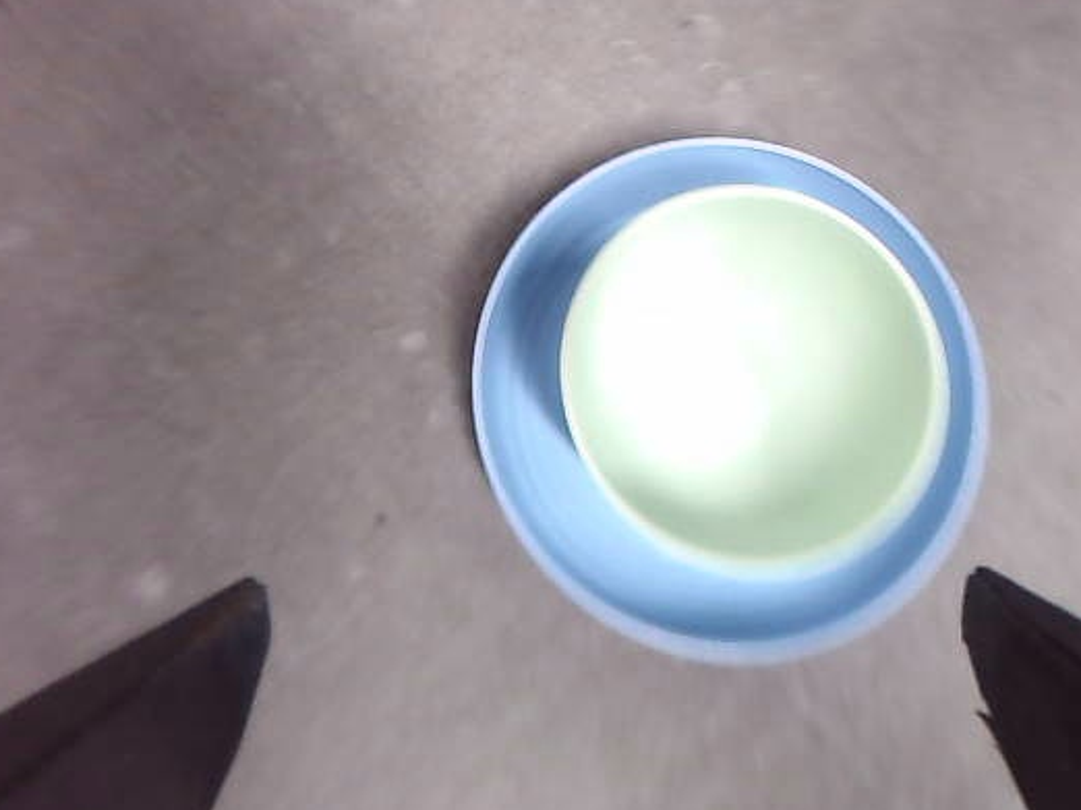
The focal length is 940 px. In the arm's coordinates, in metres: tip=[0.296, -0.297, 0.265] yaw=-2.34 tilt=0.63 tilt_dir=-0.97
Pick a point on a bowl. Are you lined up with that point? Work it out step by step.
Bowl: pixel (754, 375)
Spot straight below the gripper: (533, 618)
Error right in the picture ≈ 0.089 m
Error up in the picture ≈ 0.095 m
Picture right, in the arm's axes = (cos(yaw), sin(yaw)) = (cos(-2.34), sin(-2.34)) = (-0.696, -0.718)
Picture up, in the arm's axes = (-sin(yaw), cos(yaw)) = (0.718, -0.696)
Move = error right * picture right + error up * picture up = 0.089 * (-0.696, -0.718) + 0.095 * (0.718, -0.696) = (0.006, -0.130) m
Target = tip + move = (0.296, -0.297) + (0.006, -0.130) = (0.302, -0.427) m
Length of the move = sqrt(0.006^2 + (-0.130)^2) = 0.130 m
Lined up (within 0.02 m)? 0.130 >= 0.02, so no
